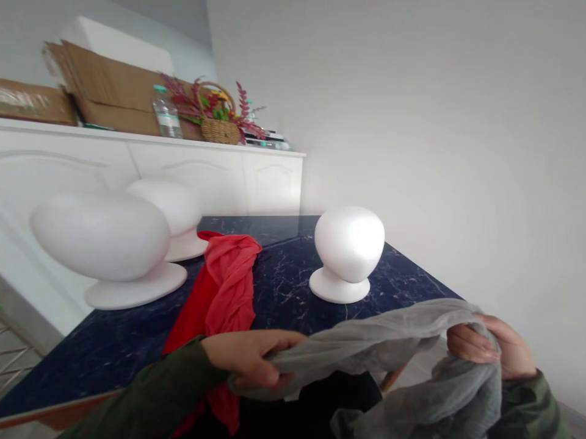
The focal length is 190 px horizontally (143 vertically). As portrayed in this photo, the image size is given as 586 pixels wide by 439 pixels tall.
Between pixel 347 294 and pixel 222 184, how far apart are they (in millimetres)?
906

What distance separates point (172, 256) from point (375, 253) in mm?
525

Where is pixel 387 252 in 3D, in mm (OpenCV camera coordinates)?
(362, 168, 673)

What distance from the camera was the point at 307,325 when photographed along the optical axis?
38.1 centimetres

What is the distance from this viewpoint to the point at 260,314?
1.392 ft

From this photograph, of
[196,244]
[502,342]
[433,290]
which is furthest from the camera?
[196,244]

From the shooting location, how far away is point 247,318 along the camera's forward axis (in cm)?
39.0

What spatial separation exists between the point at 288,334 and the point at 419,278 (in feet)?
1.565

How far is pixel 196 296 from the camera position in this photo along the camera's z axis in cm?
46.8

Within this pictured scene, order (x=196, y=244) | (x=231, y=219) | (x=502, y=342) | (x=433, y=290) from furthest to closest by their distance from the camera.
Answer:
(x=231, y=219)
(x=196, y=244)
(x=433, y=290)
(x=502, y=342)

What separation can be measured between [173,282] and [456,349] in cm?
55.9

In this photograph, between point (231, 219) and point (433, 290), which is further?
point (231, 219)

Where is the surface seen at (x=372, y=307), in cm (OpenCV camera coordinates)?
(18.5, 27.5, 41.1)

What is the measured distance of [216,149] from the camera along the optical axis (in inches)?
37.05

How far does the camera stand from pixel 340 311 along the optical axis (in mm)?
411

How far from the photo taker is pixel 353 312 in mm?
404

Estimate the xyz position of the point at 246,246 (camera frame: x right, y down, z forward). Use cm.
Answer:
(-14.1, 11.5, 66.3)

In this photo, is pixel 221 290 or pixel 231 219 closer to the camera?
pixel 221 290

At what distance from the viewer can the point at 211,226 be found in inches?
35.52

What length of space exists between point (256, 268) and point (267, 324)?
217 millimetres

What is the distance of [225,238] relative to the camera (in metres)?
0.678

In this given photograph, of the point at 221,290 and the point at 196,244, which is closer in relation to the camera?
the point at 221,290

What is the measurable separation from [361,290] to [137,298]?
1.492 ft
